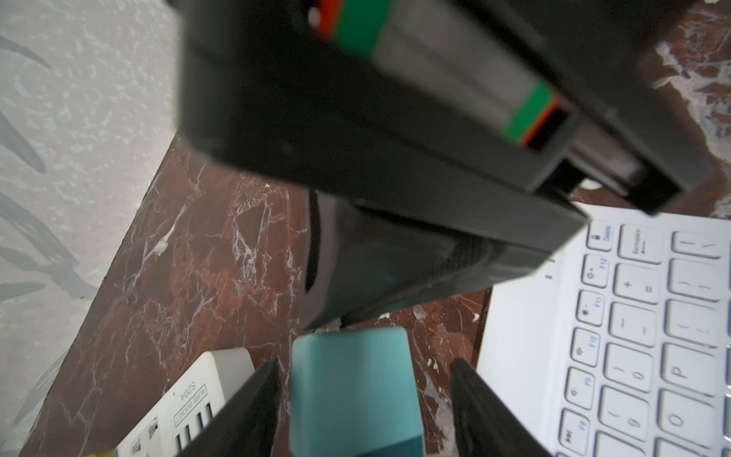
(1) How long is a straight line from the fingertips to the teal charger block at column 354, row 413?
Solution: 0.016 m away.
